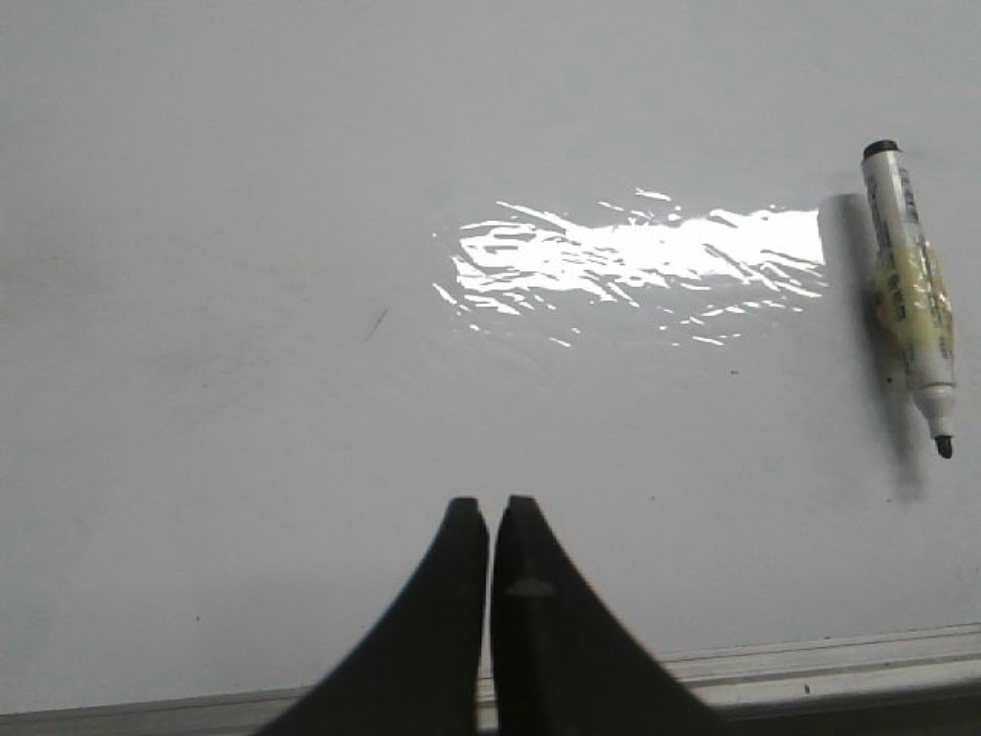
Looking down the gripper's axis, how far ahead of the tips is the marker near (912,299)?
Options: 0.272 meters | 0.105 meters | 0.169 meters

0.169 meters

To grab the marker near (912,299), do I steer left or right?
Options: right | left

right

